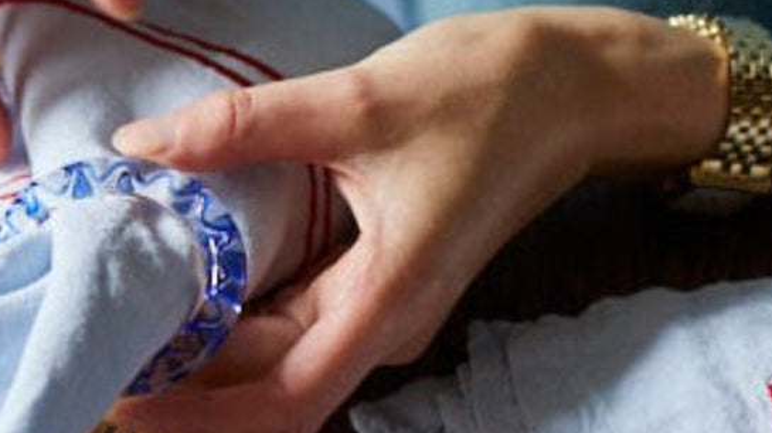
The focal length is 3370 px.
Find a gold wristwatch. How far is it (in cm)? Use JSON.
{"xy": [748, 122], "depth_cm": 85.6}
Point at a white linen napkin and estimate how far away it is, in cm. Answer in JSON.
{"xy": [88, 246], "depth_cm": 75.1}
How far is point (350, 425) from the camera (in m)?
0.81
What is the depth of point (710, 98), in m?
0.86
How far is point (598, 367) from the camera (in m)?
0.79
